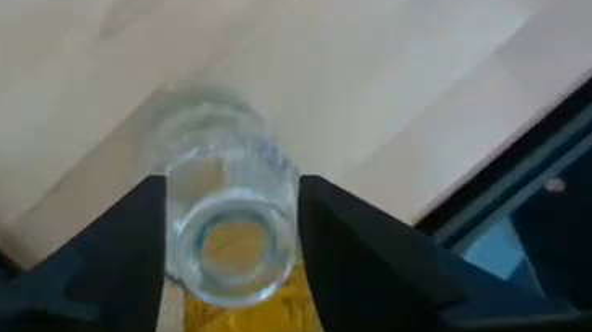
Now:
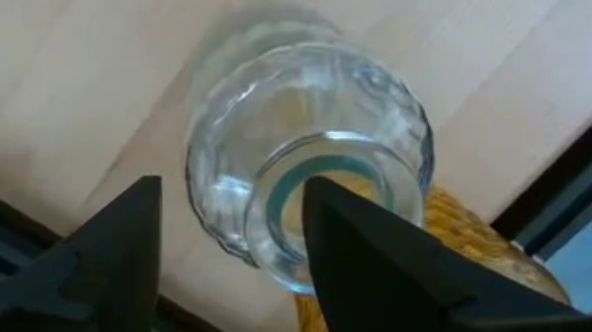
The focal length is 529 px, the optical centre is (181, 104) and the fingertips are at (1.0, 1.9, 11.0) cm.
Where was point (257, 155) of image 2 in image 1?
[192, 201]
